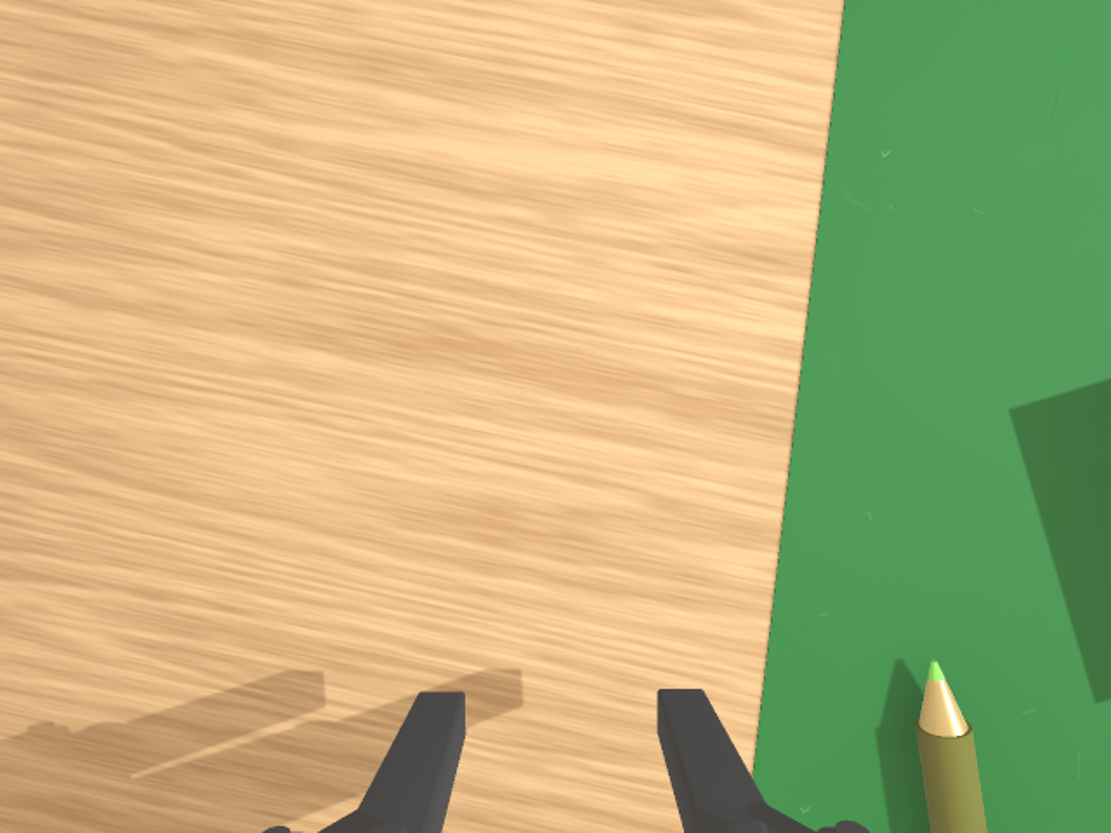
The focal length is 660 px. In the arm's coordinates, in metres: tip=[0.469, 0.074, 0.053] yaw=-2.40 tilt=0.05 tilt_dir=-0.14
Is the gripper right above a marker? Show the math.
Marker: pixel (948, 760)
Where the gripper would land: (565, 639)
Gap right in the image: about 0.096 m
Gap up in the image: about -0.026 m
Image right, in the arm's axes = (cos(yaw), sin(yaw)) = (cos(-2.40), sin(-2.40)) = (-0.737, -0.675)
Image up, in the arm's axes = (-sin(yaw), cos(yaw)) = (0.675, -0.737)
Move = gap right * image right + gap up * image up = 0.096 * (-0.737, -0.675) + (-0.026) * (0.675, -0.737) = (-0.088, -0.046) m
Goal = tip + move = (0.469, 0.074) + (-0.088, -0.046) = (0.381, 0.028) m
Length of the move = sqrt((-0.088)^2 + (-0.046)^2) = 0.099 m
Lined up (within 0.02 m)? 0.099 >= 0.02, so no
